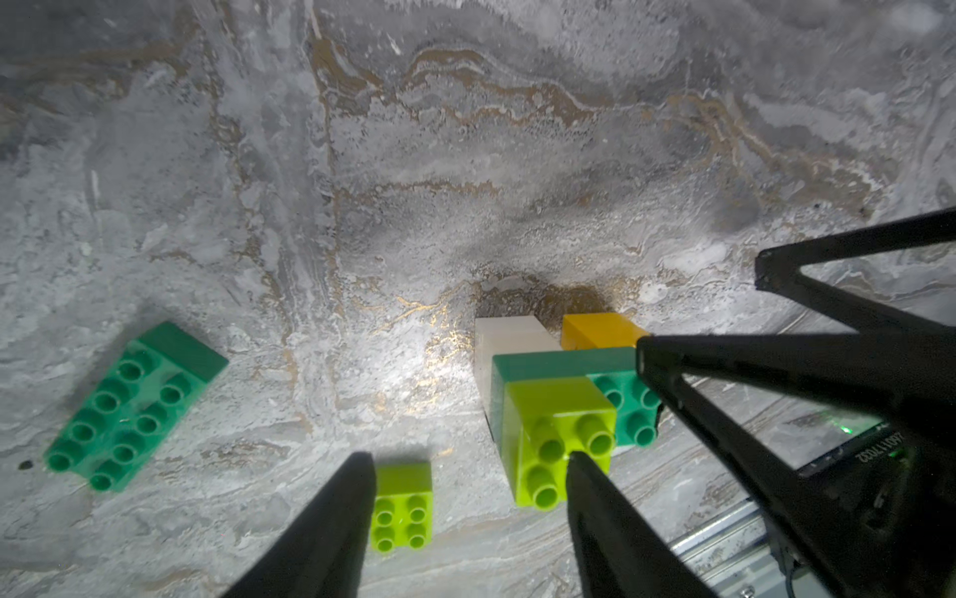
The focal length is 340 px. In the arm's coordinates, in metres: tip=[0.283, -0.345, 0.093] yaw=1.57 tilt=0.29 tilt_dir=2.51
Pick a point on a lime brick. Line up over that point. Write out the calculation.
Lime brick: at (154, 382)
Where the gripper would land: (444, 350)
Gap right in the picture ~ -0.120 m
Gap up in the picture ~ 0.003 m
Picture right, in the arm's axes = (cos(yaw), sin(yaw)) = (cos(1.57), sin(1.57)) = (0.001, 1.000)
Picture up, in the arm's axes = (-sin(yaw), cos(yaw)) = (-1.000, 0.001)
Move = gap right * picture right + gap up * picture up = -0.120 * (0.001, 1.000) + 0.003 * (-1.000, 0.001) = (-0.003, -0.120) m
Target = tip + move = (0.283, -0.345) + (-0.003, -0.120) = (0.280, -0.465) m
Length of the move = sqrt((-0.003)**2 + (-0.120)**2) = 0.120 m
Lined up before moving (within 0.02 m)? 0.120 >= 0.02, so no
